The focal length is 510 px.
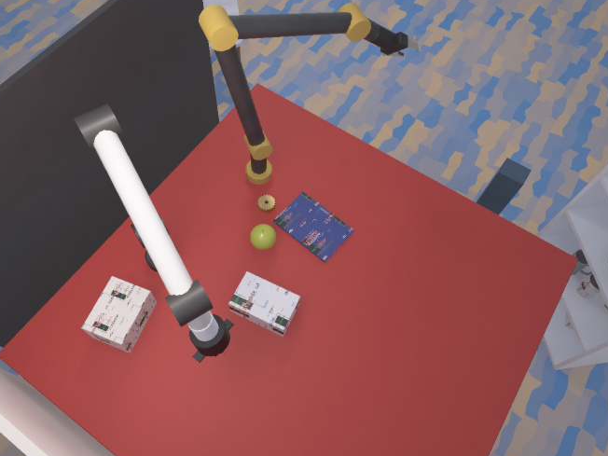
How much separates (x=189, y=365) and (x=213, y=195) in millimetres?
505

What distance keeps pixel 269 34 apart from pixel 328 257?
636mm

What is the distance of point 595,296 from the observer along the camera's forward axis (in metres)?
2.111

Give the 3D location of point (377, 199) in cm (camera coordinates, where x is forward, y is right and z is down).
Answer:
(156.5, 22.0, -8.7)

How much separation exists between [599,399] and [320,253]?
1550 millimetres

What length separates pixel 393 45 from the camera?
131.9 centimetres

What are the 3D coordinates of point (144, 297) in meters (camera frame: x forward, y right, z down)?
(1.290, -0.405, 0.175)

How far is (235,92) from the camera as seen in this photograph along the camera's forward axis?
1198 millimetres

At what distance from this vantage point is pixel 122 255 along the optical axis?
143.2 centimetres

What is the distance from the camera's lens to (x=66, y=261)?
5.627ft

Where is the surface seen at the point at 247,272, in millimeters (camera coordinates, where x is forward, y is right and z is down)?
(1365, -151, 119)

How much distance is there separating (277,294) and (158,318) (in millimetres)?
323

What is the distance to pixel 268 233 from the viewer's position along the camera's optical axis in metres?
1.417

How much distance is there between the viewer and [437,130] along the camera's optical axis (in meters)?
2.831

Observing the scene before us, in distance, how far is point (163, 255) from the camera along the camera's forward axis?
1.000 meters

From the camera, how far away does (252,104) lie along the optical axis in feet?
4.150

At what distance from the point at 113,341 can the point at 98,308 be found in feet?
0.311

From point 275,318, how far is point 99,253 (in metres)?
0.542
